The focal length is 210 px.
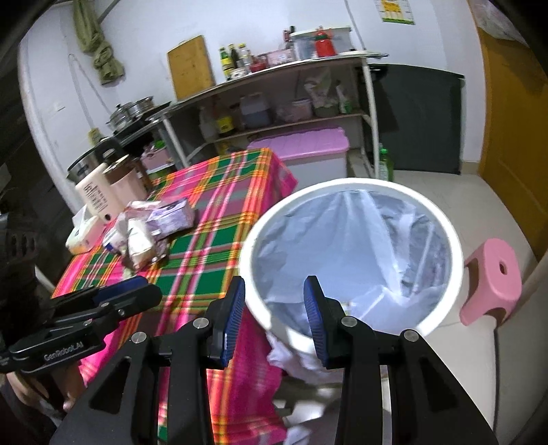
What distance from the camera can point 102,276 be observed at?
0.298m

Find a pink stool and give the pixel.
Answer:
(493,284)

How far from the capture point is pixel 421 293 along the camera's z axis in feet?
0.661

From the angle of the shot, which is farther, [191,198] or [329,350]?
[191,198]

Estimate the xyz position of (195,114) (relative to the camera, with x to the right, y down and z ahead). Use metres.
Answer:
(-0.499, -0.758, 1.163)

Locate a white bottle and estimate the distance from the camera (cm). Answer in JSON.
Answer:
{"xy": [92, 195], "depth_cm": 42.1}

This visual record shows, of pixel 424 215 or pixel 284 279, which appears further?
pixel 284 279

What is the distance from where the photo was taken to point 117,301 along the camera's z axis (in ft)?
0.377

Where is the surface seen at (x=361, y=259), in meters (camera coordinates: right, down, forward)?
(0.144, 0.047, 0.317)

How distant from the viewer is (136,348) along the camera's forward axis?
0.188ft

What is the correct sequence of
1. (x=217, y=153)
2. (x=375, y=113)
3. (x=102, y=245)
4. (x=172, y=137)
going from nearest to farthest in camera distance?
(x=102, y=245), (x=375, y=113), (x=172, y=137), (x=217, y=153)

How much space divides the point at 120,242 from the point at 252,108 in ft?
3.456

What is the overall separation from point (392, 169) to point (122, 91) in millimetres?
2035

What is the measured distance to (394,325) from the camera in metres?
0.212

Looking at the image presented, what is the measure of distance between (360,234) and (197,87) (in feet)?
4.391

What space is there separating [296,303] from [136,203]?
0.336 metres

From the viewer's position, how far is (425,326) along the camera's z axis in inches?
4.56

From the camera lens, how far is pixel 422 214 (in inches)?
8.42

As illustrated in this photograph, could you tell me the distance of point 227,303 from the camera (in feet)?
0.301

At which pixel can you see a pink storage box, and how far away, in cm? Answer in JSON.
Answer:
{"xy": [308, 151], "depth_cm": 86.4}
